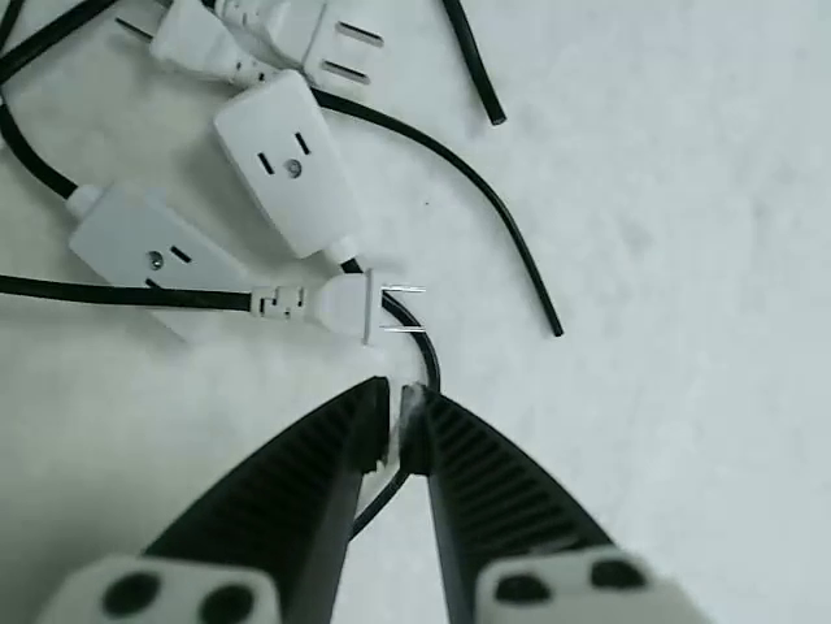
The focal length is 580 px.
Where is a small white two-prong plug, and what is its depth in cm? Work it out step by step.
Location: (347, 306)
Edge pixels: (333, 278), (343, 335)
Span in the image = √((343 − 333)² + (335 − 278)²) = 58 px
Real span ≈ 1.7 cm
Depth = focal length × real span ÷ span in the image = 580 × 1.7 ÷ 58 = 17.0 cm
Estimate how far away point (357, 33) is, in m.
0.184
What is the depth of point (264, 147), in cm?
17.1
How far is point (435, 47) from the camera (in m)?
0.194
